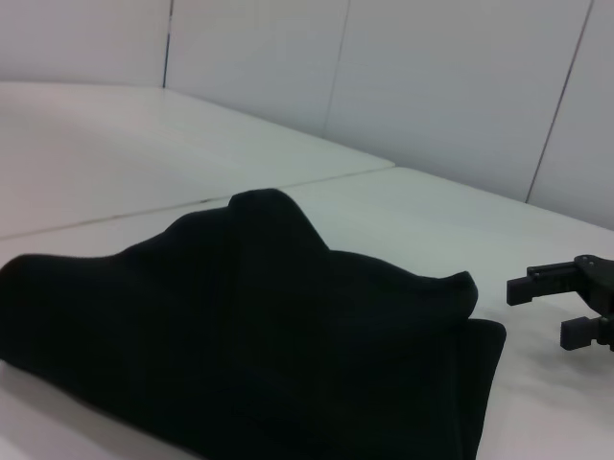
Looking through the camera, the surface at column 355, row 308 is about 39.8 centimeters away.
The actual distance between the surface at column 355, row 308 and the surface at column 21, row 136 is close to 49.4 centimeters.
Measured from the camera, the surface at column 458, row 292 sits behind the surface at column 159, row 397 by 17.6 centimeters.
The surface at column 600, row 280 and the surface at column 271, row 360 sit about 25.3 centimeters from each other.
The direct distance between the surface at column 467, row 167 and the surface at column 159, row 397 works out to 75.6 centimeters.
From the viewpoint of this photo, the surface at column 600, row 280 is 42.3 centimeters away.
